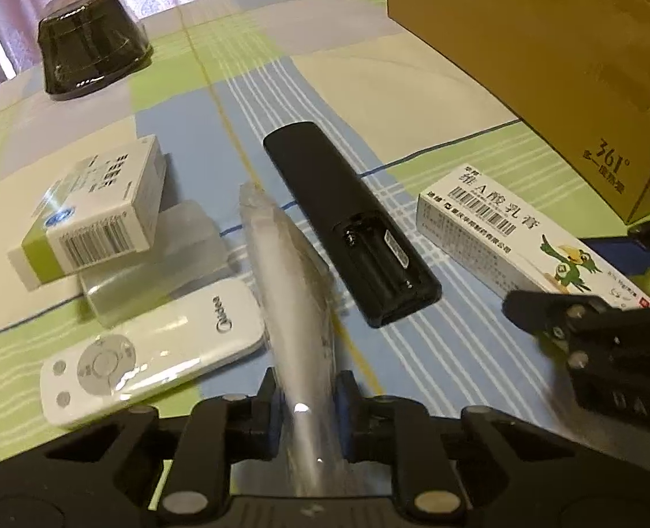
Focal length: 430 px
Operator: Figure out whether the smaller white remote at (152, 351) or the black remote at (351, 229) is nearer the camera.
Robot: the smaller white remote
Operator: How far apart, point to point, are the smaller white remote at (152, 351) and the spot at (314, 297), in mm?
Robot: 78 mm
Operator: If you stretched a string from the spot at (295, 62) straight to the spot at (69, 138), how long would it be, in mm?
Robot: 209 mm
Operator: Taking depth into account, what's the distance between the plastic bag at (291, 276) and the black remote at (351, 229), in mm?
Robot: 68 mm
Operator: Which would the camera see as farther away: the spot at (314, 297) or the spot at (346, 277)?
Robot: the spot at (346, 277)
Operator: Depth to the spot at (623, 329), please. Answer in mm.
Robot: 112 mm
